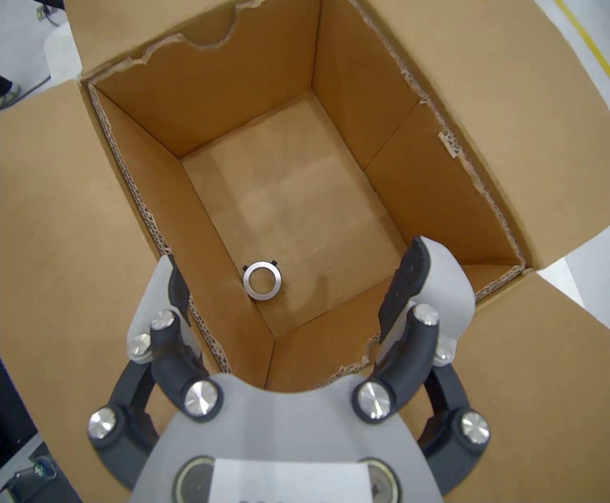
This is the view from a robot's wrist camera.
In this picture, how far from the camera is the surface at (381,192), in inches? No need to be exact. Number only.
12
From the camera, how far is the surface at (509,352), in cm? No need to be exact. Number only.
13
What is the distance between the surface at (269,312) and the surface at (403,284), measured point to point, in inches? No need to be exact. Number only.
9
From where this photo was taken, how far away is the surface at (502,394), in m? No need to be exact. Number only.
0.11
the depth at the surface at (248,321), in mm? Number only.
242
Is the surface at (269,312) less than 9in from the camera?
no
